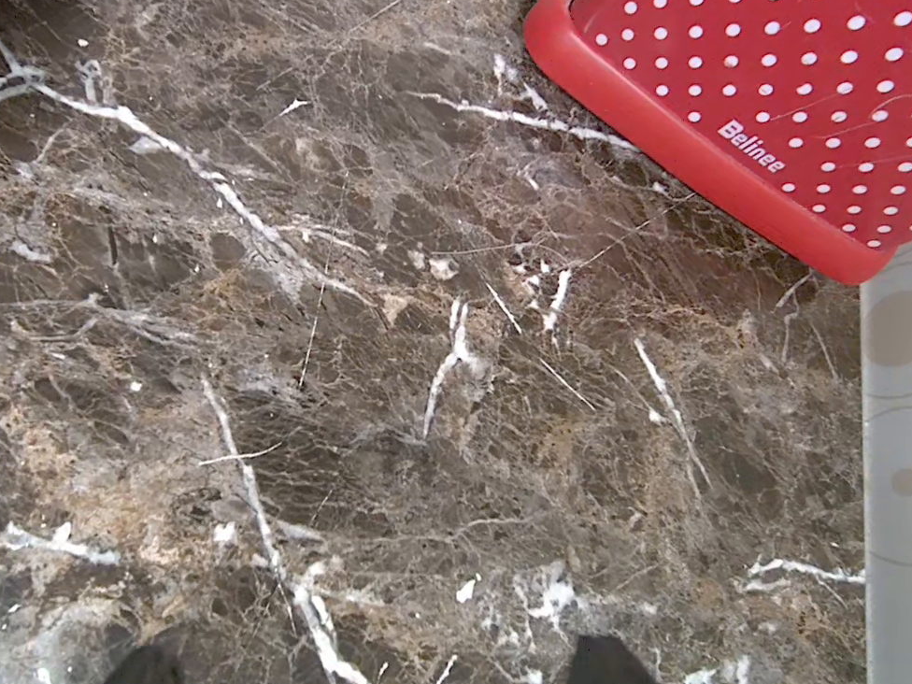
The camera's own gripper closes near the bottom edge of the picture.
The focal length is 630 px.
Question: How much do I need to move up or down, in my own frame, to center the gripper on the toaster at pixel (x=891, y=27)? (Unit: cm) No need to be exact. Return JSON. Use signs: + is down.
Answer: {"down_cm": -7}

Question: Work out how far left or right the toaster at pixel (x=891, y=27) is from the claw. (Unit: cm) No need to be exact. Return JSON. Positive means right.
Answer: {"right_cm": 23}

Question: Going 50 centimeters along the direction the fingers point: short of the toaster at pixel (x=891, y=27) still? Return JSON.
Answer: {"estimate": false}

